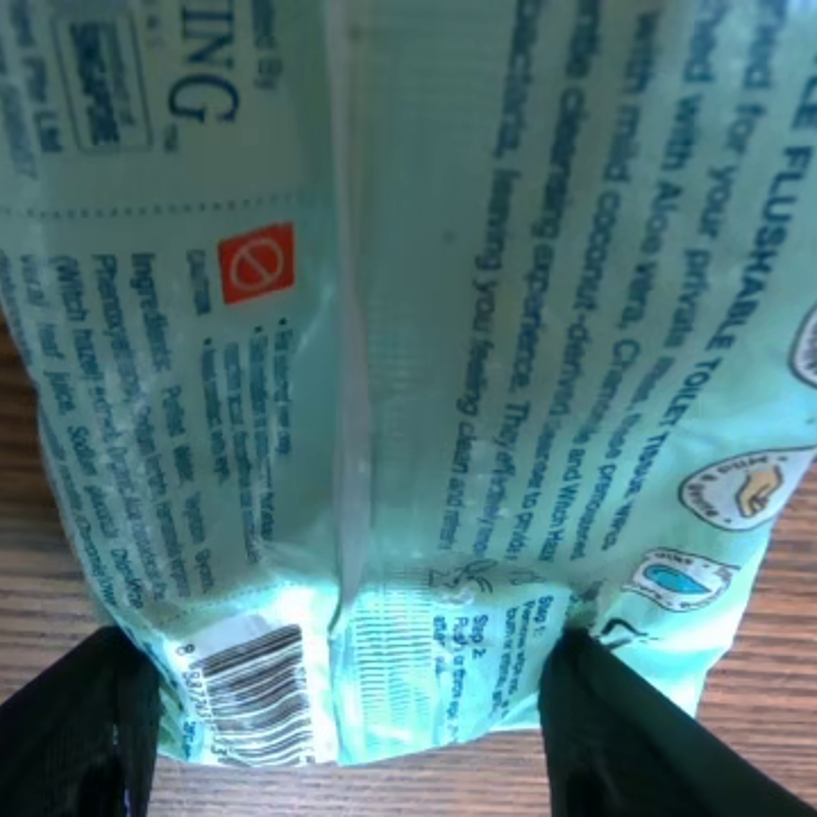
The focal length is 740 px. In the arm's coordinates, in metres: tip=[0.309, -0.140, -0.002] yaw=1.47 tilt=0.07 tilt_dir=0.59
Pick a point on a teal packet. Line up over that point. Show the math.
Teal packet: at (455, 264)
Spot straight below the gripper: (326, 671)
Error right in the image ≈ 0.009 m
Error up in the image ≈ 0.057 m
Image right, in the arm's axes = (cos(yaw), sin(yaw)) = (cos(1.47), sin(1.47)) = (0.101, 0.995)
Image up, in the arm's axes = (-sin(yaw), cos(yaw)) = (-0.995, 0.101)
Move = error right × image right + error up × image up = 0.009 × (0.101, 0.995) + 0.057 × (-0.995, 0.101) = (-0.056, 0.015) m
Goal = tip + move = (0.309, -0.140) + (-0.056, 0.015) = (0.253, -0.125) m
Distance to move = √((-0.056)² + 0.015²) = 0.058 m
Lined up before the move (within 0.02 m)? 0.058 ≥ 0.02, so no
